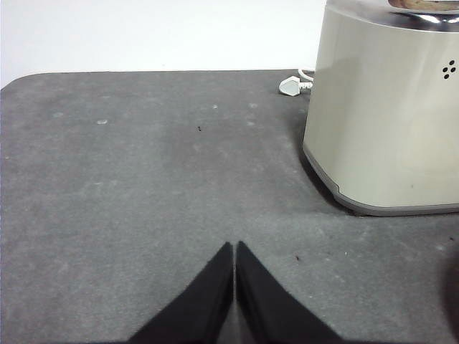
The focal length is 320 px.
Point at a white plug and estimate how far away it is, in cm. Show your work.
Pixel: (292, 86)
Endpoints: (292, 95), (298, 78)
Apparent size = sqrt((298 - 292)^2 + (95 - 78)^2) = 18 px
Actual size: about 3.1 cm
Distance from the camera = focal length * actual size / apparent size = 320 * 3.1 / 18 = 55.1 cm
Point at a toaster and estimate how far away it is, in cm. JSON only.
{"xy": [381, 141], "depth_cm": 26.5}
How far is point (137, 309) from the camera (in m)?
0.233
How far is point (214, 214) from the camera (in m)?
0.320
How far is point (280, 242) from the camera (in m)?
0.290
